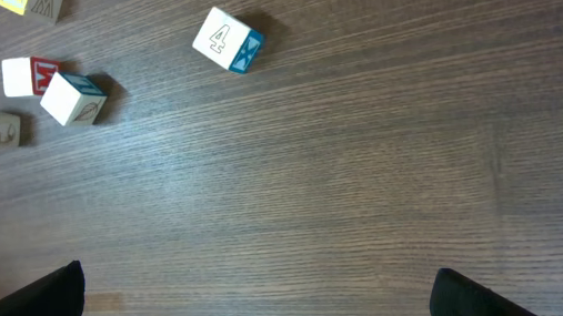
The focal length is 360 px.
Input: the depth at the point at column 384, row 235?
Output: From the lens, the point at column 384, row 235 is about 0.245 m away.
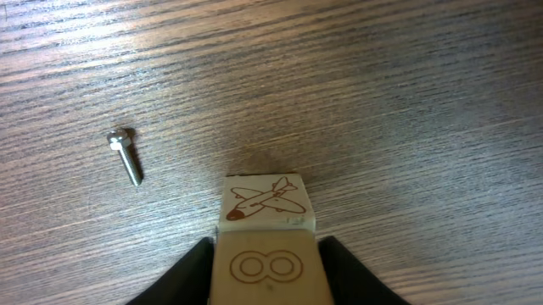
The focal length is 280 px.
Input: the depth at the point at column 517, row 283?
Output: From the lens, the point at column 517, row 283 is about 0.156 m away.
